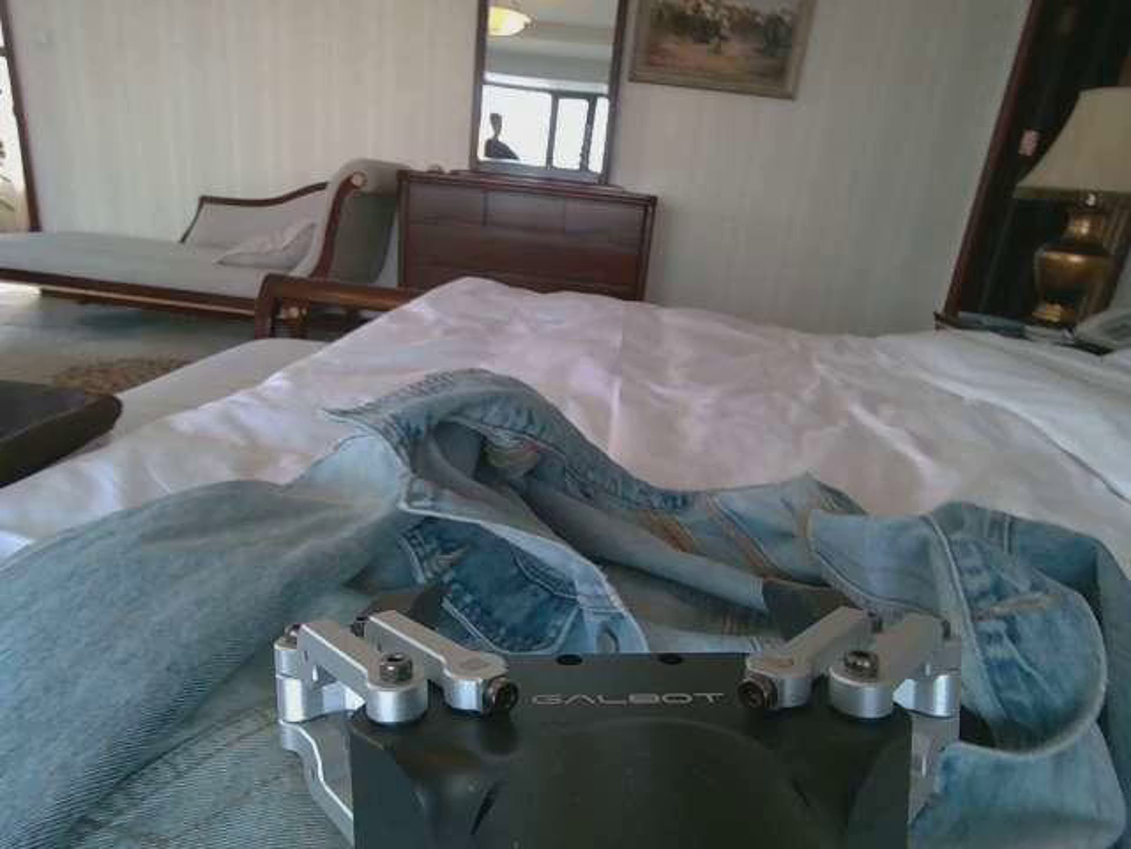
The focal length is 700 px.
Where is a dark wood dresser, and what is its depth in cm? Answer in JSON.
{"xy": [532, 234], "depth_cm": 313.5}
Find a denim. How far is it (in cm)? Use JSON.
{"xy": [144, 618], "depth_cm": 25.0}
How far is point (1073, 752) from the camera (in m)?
0.28
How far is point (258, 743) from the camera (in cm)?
21.1
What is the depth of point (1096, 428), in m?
0.90
